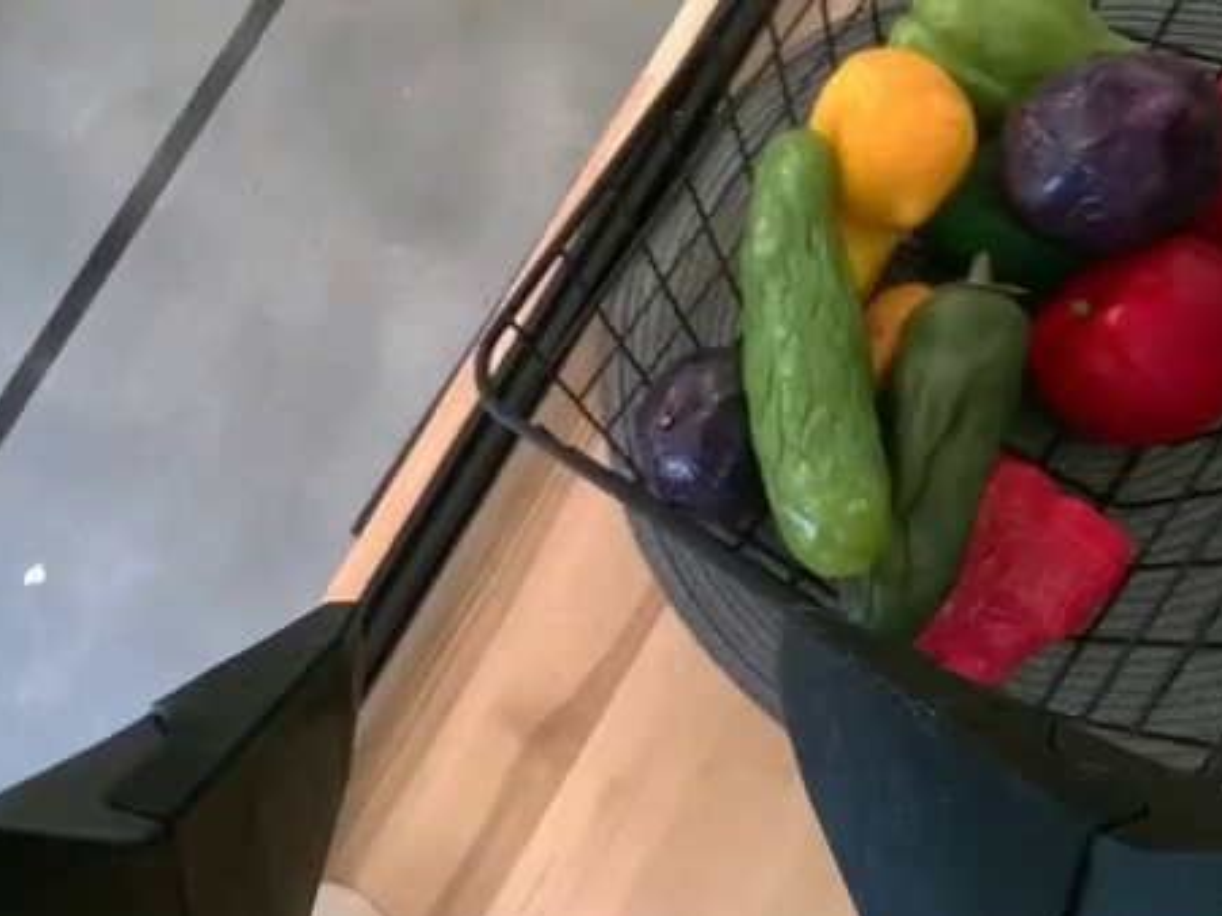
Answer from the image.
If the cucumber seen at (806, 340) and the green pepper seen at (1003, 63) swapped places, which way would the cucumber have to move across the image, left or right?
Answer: Right.
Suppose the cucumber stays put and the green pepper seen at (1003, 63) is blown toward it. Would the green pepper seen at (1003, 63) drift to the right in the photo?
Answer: No.
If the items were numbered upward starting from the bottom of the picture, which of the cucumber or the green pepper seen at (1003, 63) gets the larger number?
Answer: The green pepper.
